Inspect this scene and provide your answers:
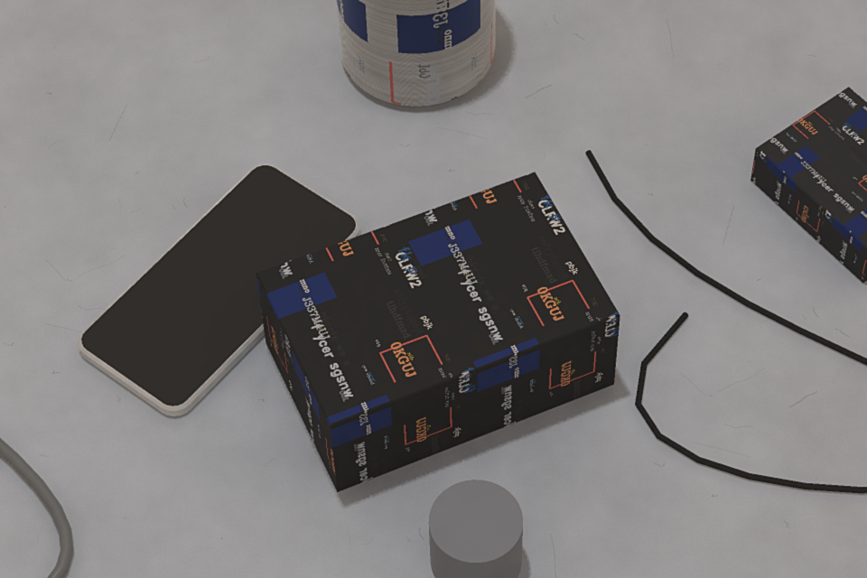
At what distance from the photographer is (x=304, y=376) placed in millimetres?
1088

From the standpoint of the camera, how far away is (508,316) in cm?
110.2

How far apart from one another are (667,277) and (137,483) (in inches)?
11.78

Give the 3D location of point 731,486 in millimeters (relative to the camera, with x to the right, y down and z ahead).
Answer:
(148, 98, 1119)

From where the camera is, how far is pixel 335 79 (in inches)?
50.23

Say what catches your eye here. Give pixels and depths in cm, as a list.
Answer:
- box [438,330]: 109.8 cm
- cylinder [476,532]: 106.3 cm

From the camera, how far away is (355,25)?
4.009 ft

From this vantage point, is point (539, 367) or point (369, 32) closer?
point (539, 367)

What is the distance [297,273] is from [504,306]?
0.105 m

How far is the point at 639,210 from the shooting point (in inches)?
47.96

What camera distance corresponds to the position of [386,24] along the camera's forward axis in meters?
1.203

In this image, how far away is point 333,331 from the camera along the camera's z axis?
1.099m

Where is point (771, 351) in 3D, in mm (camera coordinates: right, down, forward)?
(175, 33, 1165)

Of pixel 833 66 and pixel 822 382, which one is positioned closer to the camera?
pixel 822 382

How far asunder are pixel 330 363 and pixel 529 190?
0.471ft

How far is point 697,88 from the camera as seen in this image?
1.267 meters

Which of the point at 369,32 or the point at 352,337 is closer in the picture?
the point at 352,337

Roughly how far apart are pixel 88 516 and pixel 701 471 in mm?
307
